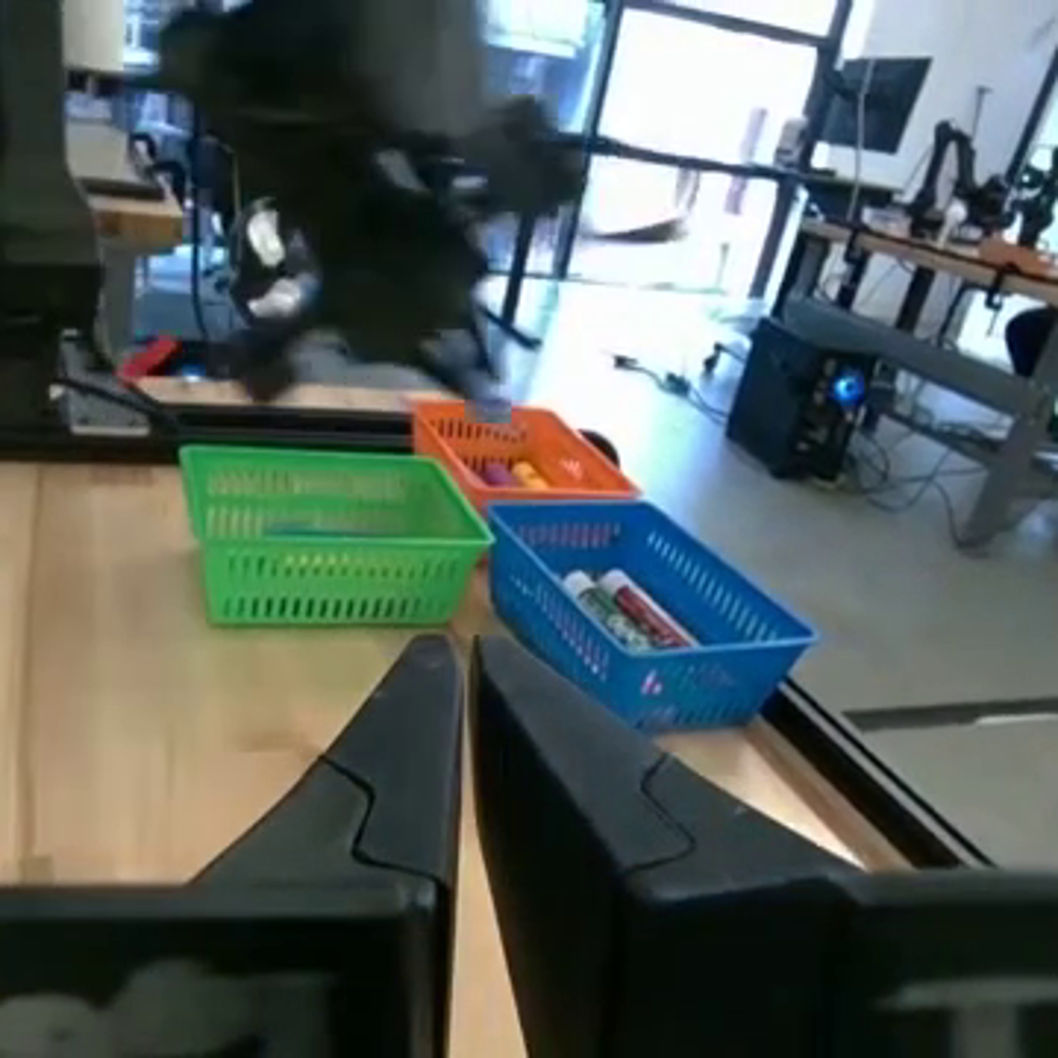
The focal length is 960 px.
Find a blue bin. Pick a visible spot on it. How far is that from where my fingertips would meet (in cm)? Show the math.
Where the fingertips would meet: pixel (482, 683), depth ~ 10.9 cm
Blue bin: pixel (703, 686), depth ~ 43.4 cm
Ahead = object depth - fingertip depth = 43.4 - 10.9 = 32.5 cm
Right of the fingertips ~ 13.2 cm
Down from the fingertips ~ 5.7 cm
Distance = sqrt(ahead**2 + right**2 + down**2) = sqrt(32.5**2 + 13.2**2 + 5.7**2) = 35.5 cm
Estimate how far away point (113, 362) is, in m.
0.662
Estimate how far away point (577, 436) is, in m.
0.653
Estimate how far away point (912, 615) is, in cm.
249.5
